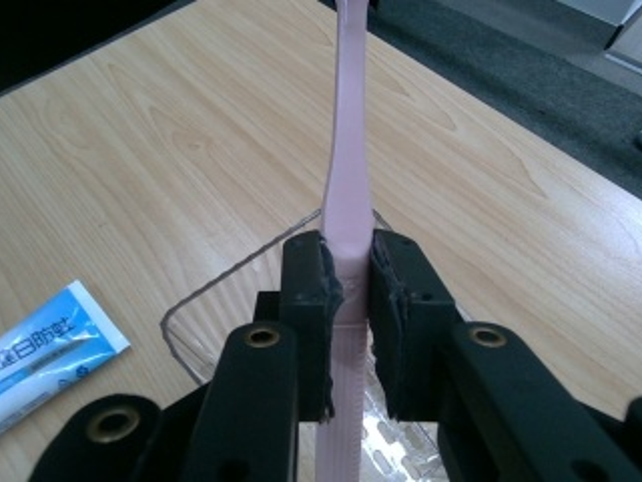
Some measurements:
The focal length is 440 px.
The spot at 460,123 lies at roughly 347 millimeters from the camera.
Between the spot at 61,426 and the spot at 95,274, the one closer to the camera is the spot at 61,426.
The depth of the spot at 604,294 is 274 millimeters.
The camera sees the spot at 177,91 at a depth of 369 millimeters.
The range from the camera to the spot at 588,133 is 1151 millimeters.
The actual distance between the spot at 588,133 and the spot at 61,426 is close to 1301 millimeters.
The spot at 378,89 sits 368 millimeters from the camera.
